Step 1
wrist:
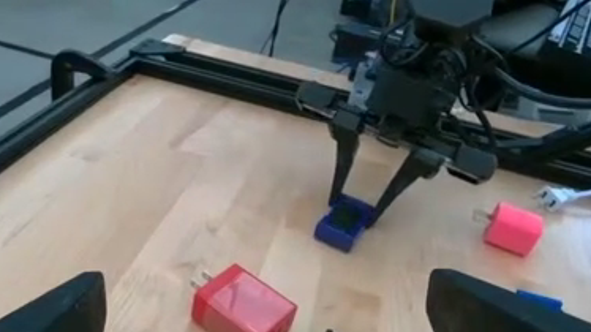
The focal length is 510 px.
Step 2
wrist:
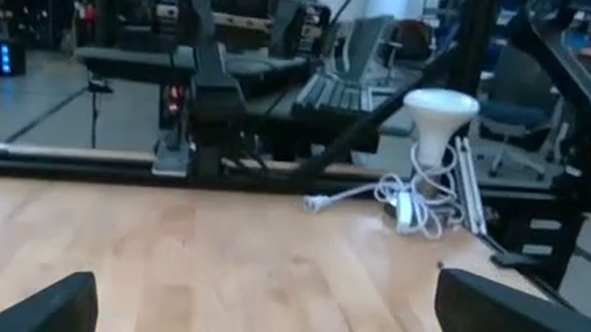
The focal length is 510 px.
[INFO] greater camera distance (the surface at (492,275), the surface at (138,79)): the surface at (138,79)
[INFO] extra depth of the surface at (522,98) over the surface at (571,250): 321.7 centimetres
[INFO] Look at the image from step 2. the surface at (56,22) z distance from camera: 537.5 centimetres
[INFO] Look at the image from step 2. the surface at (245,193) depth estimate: 75.9 centimetres
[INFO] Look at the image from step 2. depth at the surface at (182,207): 67.4 centimetres
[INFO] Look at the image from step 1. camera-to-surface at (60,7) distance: 343.1 centimetres
